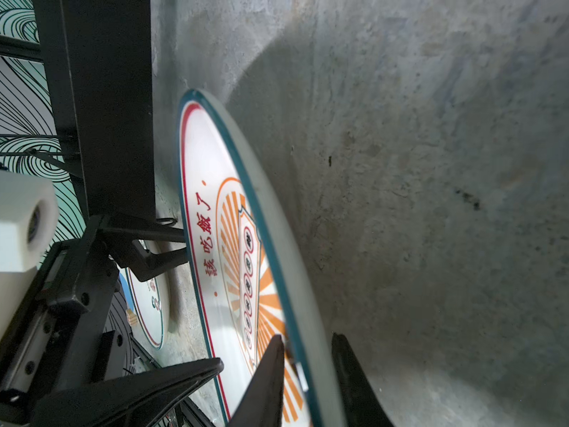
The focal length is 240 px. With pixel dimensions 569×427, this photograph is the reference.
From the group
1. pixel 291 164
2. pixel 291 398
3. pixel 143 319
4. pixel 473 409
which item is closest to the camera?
pixel 291 398

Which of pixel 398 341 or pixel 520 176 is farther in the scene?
pixel 398 341

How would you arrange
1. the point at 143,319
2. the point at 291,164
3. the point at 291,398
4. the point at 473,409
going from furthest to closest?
the point at 143,319
the point at 291,164
the point at 473,409
the point at 291,398

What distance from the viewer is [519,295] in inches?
2.71

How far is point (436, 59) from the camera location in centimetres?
7.6

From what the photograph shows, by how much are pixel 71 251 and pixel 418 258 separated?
0.212 meters

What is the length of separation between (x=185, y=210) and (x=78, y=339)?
9.4cm

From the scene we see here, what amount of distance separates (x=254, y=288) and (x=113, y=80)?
17.9cm

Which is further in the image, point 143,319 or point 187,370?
point 143,319

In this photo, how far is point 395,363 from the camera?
0.106 m

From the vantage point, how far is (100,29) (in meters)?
0.176

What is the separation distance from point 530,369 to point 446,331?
2.4 cm

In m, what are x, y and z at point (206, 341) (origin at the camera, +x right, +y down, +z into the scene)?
(-0.065, 0.102, 0.213)

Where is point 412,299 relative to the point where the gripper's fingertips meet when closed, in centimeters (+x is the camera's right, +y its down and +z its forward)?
(4.5, -1.6, 0.1)

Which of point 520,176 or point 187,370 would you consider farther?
point 187,370

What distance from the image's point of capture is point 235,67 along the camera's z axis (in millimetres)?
159

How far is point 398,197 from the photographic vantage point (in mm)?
93

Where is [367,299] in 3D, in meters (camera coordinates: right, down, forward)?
(0.040, 0.038, 0.112)

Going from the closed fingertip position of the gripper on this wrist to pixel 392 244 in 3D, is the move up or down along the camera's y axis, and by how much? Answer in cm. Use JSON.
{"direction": "up", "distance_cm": 3.7}

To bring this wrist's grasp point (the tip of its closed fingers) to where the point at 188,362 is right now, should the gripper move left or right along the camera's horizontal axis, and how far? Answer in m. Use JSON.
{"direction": "left", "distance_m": 0.062}

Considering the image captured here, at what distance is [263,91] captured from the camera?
143 millimetres

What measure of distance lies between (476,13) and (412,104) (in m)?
0.028

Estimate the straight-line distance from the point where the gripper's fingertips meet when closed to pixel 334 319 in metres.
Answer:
0.040

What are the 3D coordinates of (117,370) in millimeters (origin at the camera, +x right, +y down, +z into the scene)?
(-114, 101, 178)

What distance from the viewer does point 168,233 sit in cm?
20.3

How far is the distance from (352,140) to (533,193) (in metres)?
0.064

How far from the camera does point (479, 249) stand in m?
0.075
